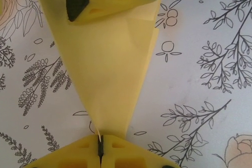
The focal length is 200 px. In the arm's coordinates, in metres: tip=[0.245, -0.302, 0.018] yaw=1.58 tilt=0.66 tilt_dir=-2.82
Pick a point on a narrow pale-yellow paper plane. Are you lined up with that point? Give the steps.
Narrow pale-yellow paper plane: at (105, 67)
Where the gripper would land if lowered straight down: (102, 143)
Offset right in the picture ≈ 0.002 m
Offset up in the picture ≈ 0.037 m
Picture right, in the arm's axes = (cos(yaw), sin(yaw)) = (cos(1.58), sin(1.58)) = (-0.009, 1.000)
Picture up, in the arm's axes = (-sin(yaw), cos(yaw)) = (-1.000, -0.009)
Move = offset right × picture right + offset up × picture up = 0.002 × (-0.009, 1.000) + 0.037 × (-1.000, -0.009) = (-0.037, 0.002) m
New position = tip + move = (0.245, -0.302) + (-0.037, 0.002) = (0.208, -0.300) m
Distance to move = √((-0.037)² + 0.002²) = 0.037 m
Lined up (within 0.02 m)? 0.037 ≥ 0.02, so no
